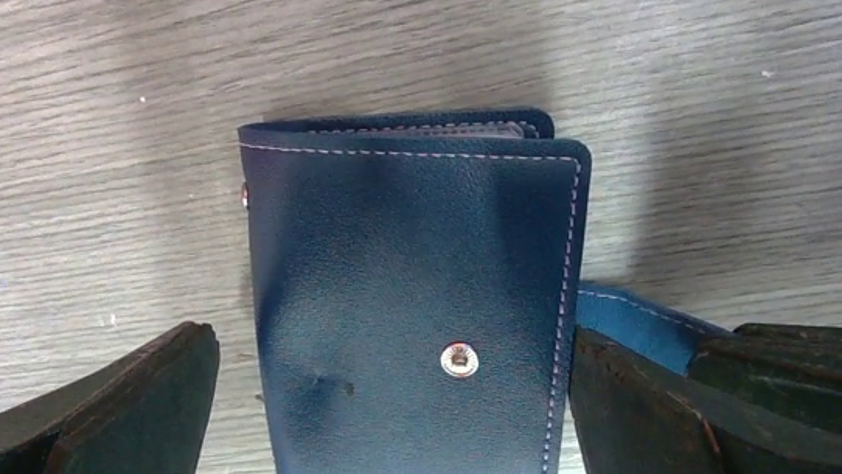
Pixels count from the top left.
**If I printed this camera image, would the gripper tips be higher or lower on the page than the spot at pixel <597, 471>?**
In the camera image, the gripper tips appear higher than the spot at pixel <597, 471>.

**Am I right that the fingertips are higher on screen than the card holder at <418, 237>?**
No.

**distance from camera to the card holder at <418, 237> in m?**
Its depth is about 0.134 meters.

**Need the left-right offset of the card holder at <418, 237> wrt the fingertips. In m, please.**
0.007 meters right, more or less.

